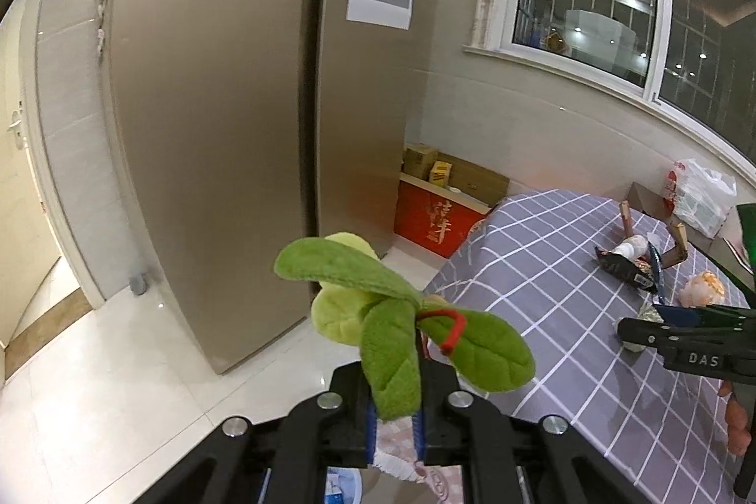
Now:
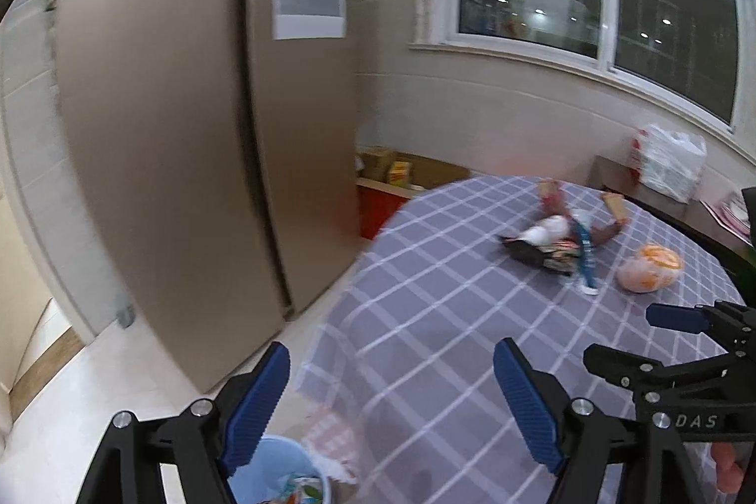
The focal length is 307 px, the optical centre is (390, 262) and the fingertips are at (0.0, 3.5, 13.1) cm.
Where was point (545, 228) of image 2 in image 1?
[632, 245]
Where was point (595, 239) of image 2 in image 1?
[664, 262]
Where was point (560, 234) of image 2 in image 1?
[641, 252]
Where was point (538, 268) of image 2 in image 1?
[624, 281]
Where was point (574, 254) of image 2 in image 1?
[649, 272]
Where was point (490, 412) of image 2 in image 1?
[619, 404]
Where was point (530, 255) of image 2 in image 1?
[623, 268]
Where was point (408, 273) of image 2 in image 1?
[527, 273]
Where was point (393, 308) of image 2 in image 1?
[523, 304]
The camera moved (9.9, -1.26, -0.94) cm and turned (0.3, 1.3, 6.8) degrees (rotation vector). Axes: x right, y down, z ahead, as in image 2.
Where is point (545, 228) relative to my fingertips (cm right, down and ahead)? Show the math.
Same point in image 1: (632, 245)
Lens distortion: too large to triangulate
Depth by eye ≈ 26.1 cm
Right of the camera ≈ 14.6 cm
Down from the camera ≈ -3.3 cm
Offset = (right, down, depth) - fingertips = (14.6, -3.3, 26.1) - (0.0, 3.5, 13.1) = (14.6, -6.8, 13.0) cm
Would the fingertips close on that exact spot? no
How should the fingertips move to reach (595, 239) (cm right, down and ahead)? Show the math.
Same point in image 1: (664, 262)
Lens distortion: too large to triangulate
Depth by eye ≈ 27.3 cm
Right of the camera ≈ 21.8 cm
Down from the camera ≈ -2.5 cm
Offset = (right, down, depth) - fingertips = (21.8, -2.5, 27.3) - (0.0, 3.5, 13.1) = (21.8, -6.0, 14.2) cm
Would the fingertips close on that exact spot? no
